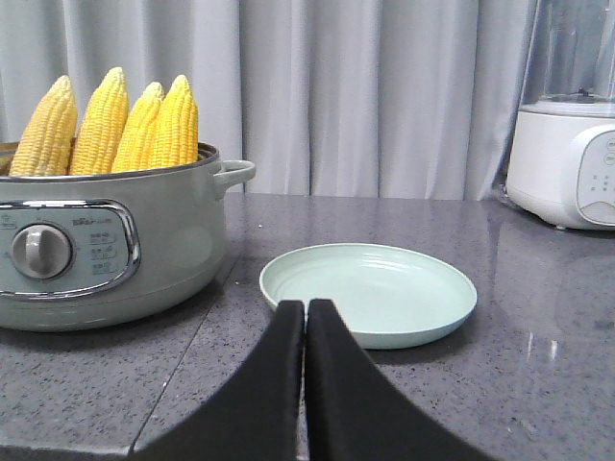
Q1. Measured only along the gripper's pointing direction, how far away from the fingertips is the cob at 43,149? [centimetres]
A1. about 36.7 cm

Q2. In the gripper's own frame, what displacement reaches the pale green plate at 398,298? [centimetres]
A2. right by 9.1 cm / down by 16.4 cm / forward by 29.0 cm

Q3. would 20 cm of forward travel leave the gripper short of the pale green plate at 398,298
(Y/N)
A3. Y

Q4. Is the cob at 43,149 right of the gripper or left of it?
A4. left

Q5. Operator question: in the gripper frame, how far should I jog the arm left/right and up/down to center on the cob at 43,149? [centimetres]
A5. left by 25.4 cm / down by 3.8 cm

